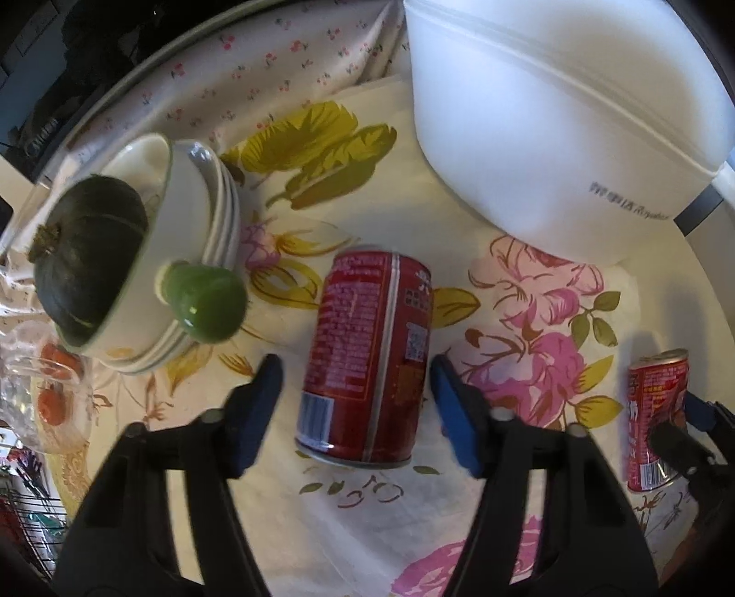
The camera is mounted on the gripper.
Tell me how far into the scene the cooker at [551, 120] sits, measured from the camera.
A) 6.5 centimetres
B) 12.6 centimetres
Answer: A)
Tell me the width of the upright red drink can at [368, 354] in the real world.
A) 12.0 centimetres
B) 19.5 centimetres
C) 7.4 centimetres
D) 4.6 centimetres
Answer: D)
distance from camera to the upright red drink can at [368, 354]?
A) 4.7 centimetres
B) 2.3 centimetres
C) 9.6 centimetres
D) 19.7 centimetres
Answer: C)
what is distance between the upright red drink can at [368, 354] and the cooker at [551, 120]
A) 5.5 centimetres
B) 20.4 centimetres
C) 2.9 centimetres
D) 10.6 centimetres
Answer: D)
